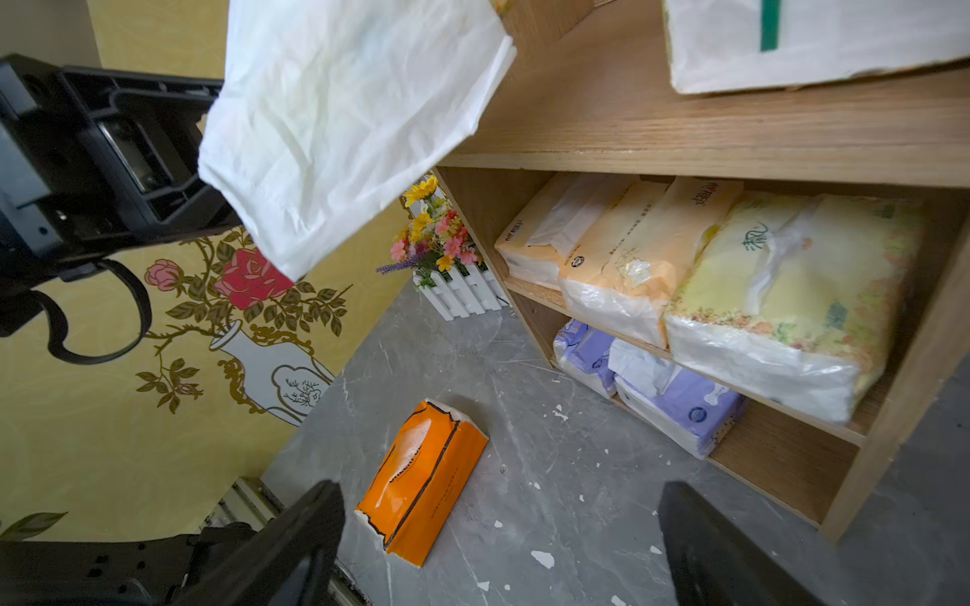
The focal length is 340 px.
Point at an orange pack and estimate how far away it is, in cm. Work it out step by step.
Location: (405, 506)
Edges: (383, 461), (456, 499)
Size in the image = √((456 − 383)² + (499 − 461)²) = 82 px
Physical size ≈ 9.9 cm
Distance = focal length × physical size ÷ size in the image = 340 × 9.9 ÷ 82 = 41.0 cm
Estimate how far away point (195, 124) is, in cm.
17.2
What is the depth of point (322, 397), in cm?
68.9
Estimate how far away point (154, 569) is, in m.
0.331
